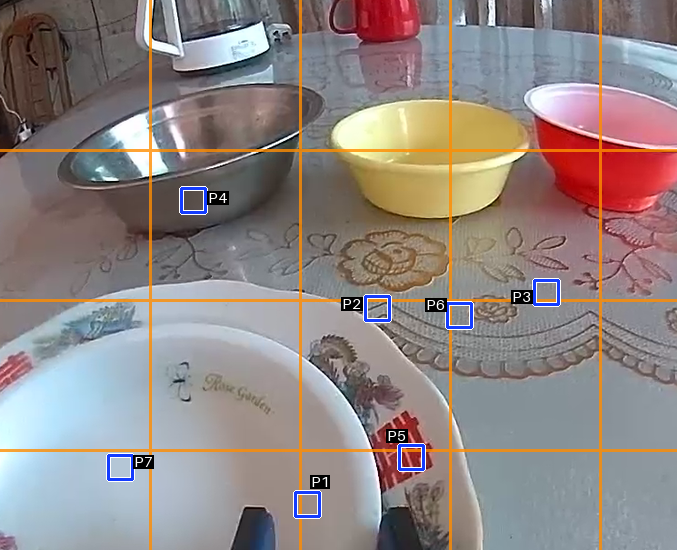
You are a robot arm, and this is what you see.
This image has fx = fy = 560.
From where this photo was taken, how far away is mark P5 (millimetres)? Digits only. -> 140
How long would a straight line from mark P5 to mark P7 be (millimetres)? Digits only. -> 98
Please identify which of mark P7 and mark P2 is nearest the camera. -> mark P7
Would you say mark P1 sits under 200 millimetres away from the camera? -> Yes.
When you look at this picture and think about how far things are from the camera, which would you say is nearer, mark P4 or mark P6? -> mark P6
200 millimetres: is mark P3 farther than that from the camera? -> Yes.
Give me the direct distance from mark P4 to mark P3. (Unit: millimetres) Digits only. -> 192
